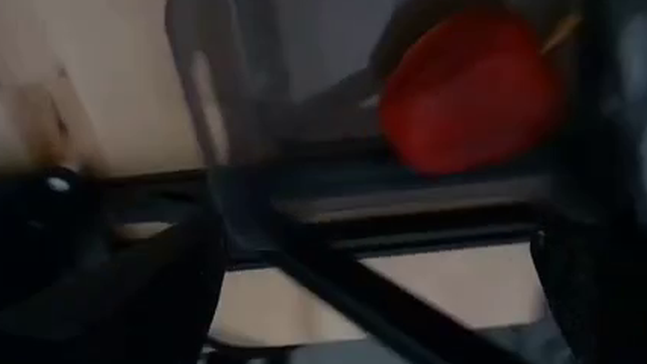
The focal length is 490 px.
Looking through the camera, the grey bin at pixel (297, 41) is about 0.26 m away.
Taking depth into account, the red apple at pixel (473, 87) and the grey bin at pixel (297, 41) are 0.10 m apart.
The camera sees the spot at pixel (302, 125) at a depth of 0.29 m.
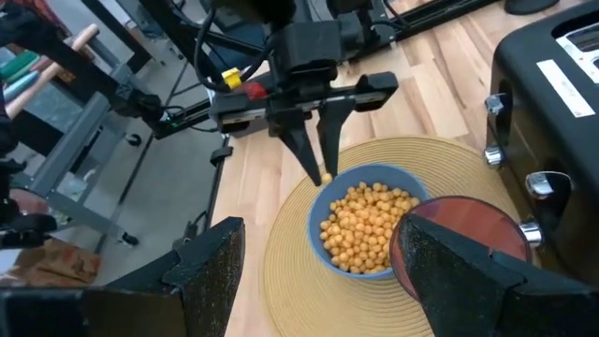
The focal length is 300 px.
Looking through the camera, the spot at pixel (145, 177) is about 2.56 m away.
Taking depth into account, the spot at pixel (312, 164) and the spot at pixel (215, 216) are 0.35 m apart.
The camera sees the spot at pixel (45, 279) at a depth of 1.73 m.
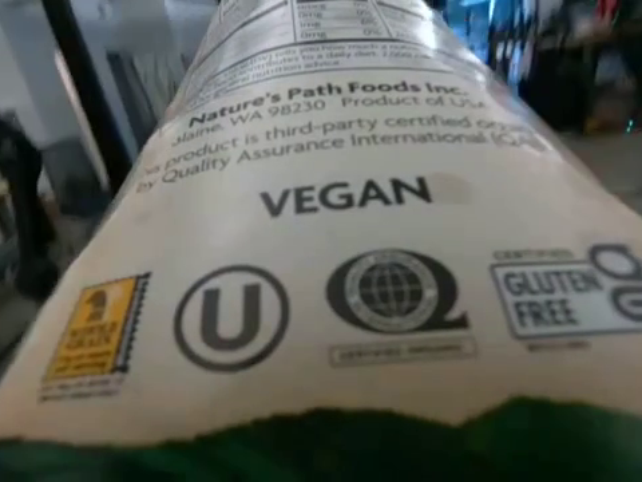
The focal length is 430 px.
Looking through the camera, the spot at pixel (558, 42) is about 4.25 m away.
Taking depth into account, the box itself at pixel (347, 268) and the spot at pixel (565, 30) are 5.13 m apart.
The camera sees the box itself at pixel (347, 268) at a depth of 0.05 m.
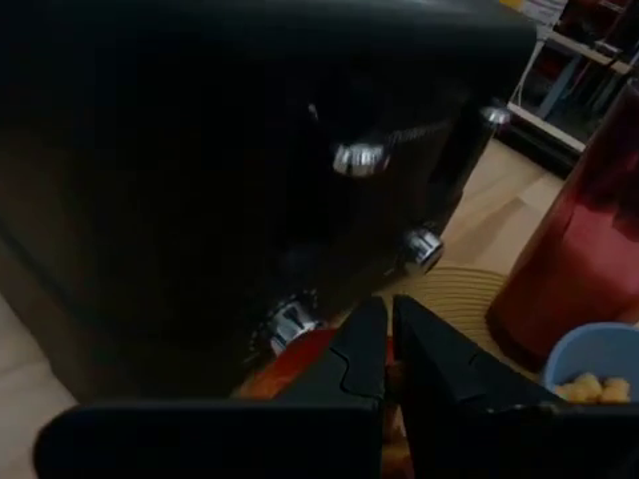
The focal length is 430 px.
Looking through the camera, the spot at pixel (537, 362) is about 0.26 m away.
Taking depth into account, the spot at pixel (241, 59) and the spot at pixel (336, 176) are 0.06 m apart.
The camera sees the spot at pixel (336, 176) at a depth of 0.15 m.
